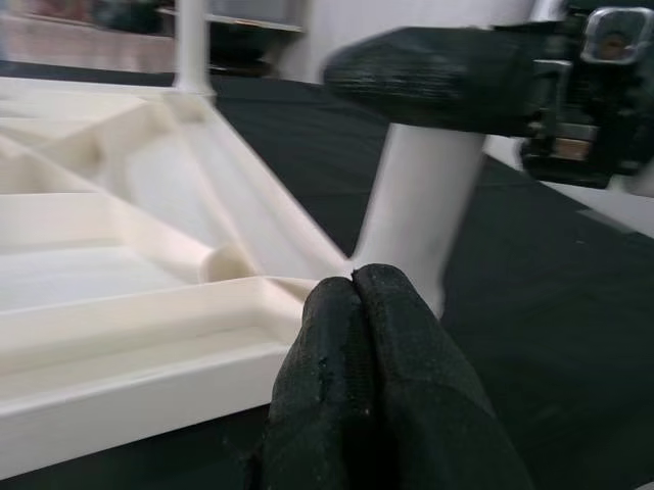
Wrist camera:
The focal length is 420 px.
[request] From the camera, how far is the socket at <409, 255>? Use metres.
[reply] The socket at <409, 255> sits about 0.16 m away.
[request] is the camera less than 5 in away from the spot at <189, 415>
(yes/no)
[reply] No
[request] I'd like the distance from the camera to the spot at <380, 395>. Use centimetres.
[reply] The depth is 6 cm.
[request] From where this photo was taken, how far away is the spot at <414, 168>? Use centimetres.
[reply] Estimated at 14 cm.
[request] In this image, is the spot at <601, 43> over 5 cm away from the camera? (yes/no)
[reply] Yes
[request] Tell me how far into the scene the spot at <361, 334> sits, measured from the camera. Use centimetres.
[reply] Roughly 7 cm from the viewpoint.
